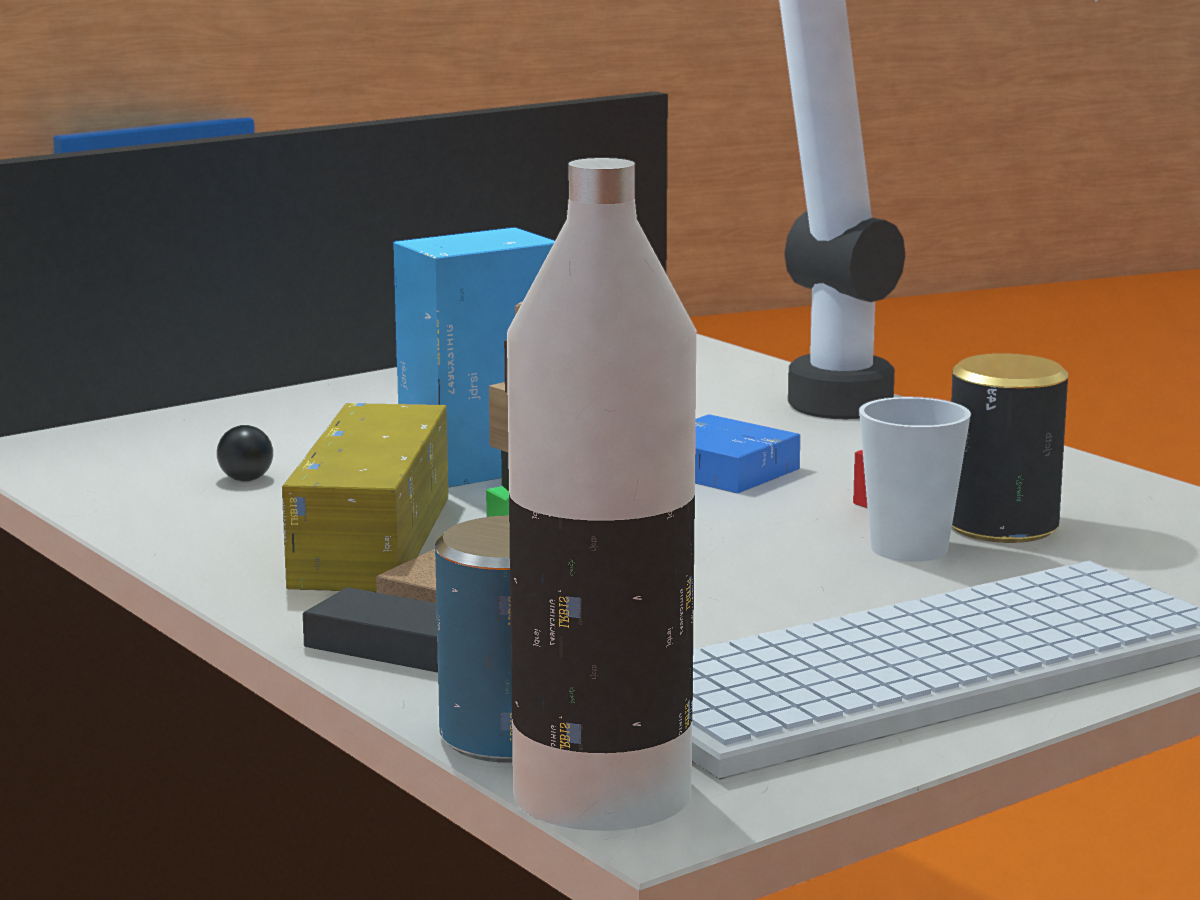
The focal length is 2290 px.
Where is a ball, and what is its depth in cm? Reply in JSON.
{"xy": [244, 453], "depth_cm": 159.2}
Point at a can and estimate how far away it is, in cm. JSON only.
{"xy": [1010, 446], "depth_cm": 146.2}
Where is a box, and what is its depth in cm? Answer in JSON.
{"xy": [365, 495], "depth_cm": 138.0}
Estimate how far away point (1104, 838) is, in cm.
241.8
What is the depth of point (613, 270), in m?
1.026
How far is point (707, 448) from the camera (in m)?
1.597
